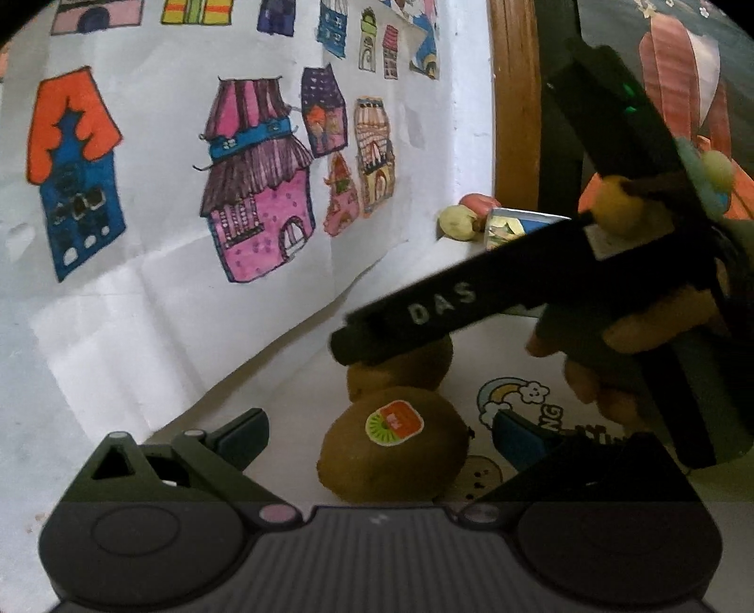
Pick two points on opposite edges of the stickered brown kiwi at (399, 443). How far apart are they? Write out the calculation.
True span ≈ 5.9 cm
Endpoints: (321, 446), (468, 442)
Span in pixels = √((468 - 321)² + (446 - 442)²) = 147 px
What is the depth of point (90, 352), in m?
0.101
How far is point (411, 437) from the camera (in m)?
0.125
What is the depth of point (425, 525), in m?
0.055
